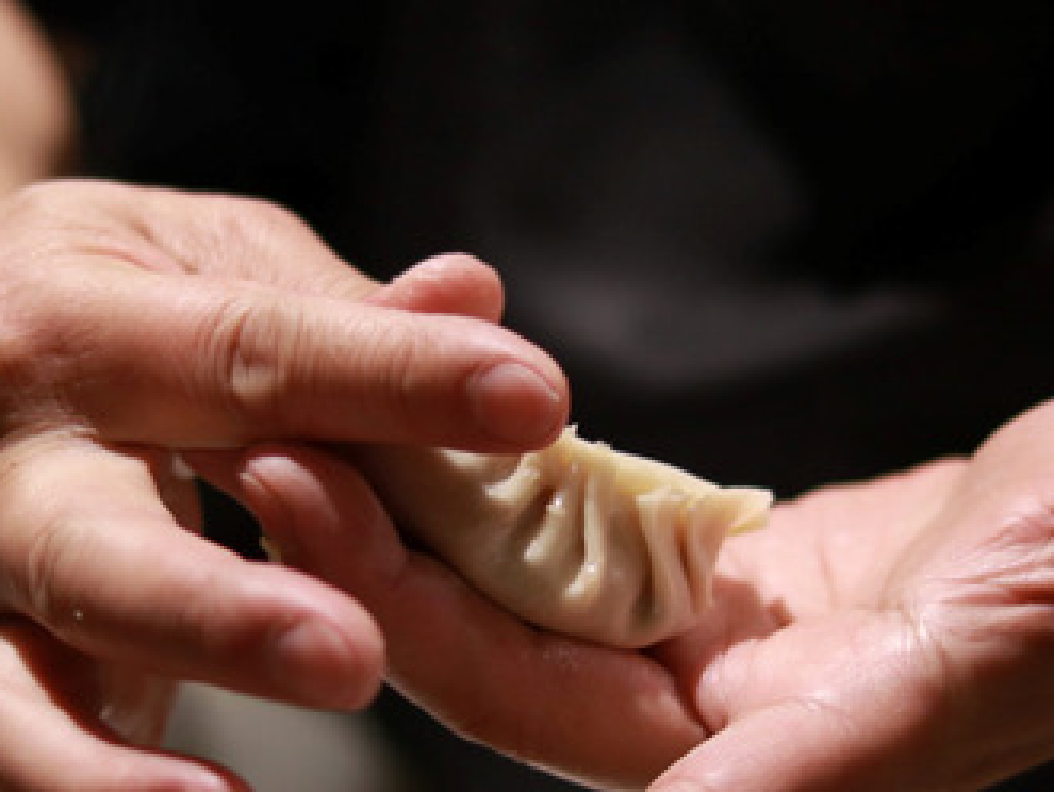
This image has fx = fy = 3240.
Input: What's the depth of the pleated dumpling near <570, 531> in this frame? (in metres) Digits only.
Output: 0.515
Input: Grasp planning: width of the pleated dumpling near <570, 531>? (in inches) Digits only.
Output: 1.2
